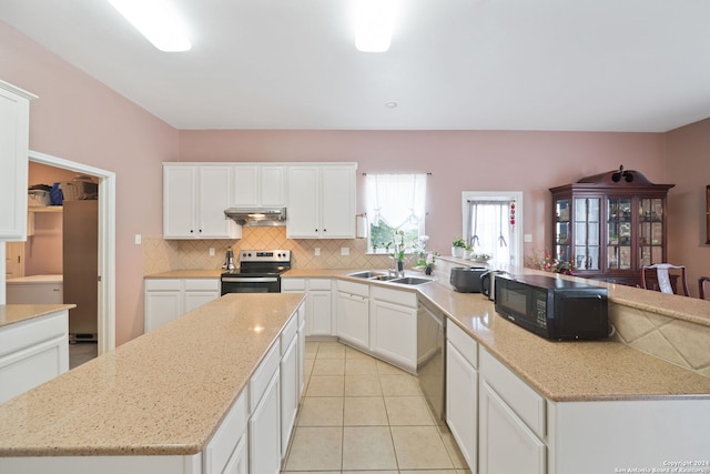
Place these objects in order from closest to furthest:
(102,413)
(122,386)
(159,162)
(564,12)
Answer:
1. (102,413)
2. (122,386)
3. (564,12)
4. (159,162)

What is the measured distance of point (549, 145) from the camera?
409 centimetres

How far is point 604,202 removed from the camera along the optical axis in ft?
12.3

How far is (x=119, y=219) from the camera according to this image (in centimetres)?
307

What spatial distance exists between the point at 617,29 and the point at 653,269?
289 centimetres

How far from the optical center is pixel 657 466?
0.90 metres

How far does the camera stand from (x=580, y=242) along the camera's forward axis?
149 inches

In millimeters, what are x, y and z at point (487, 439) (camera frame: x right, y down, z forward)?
(614, 936, 1319)

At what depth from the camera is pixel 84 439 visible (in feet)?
2.15

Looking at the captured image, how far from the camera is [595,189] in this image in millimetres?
3713

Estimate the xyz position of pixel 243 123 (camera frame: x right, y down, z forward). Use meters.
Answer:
(-1.50, -1.52, 3.84)

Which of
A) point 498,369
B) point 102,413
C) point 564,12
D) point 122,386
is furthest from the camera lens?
point 564,12

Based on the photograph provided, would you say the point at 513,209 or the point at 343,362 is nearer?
the point at 343,362

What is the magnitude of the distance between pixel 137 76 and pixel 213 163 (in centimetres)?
119

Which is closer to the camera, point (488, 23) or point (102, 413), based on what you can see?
point (102, 413)

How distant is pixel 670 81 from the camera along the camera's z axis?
2.80 metres

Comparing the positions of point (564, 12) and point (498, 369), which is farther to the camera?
point (564, 12)

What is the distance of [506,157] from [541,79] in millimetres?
1430

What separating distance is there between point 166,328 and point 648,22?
3.71 metres

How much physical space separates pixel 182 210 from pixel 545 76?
14.3ft

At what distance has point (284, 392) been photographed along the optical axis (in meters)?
1.56

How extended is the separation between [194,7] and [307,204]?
2223 mm

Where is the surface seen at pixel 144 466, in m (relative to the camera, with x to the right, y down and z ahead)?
(-0.48, 0.53, 0.66)
